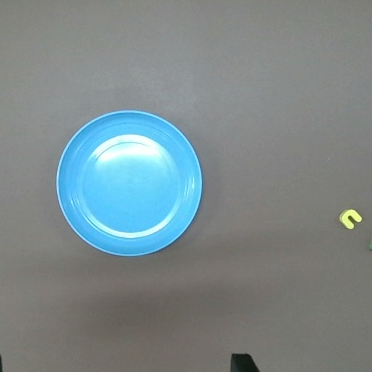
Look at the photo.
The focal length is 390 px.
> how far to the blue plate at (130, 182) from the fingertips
15.5 in
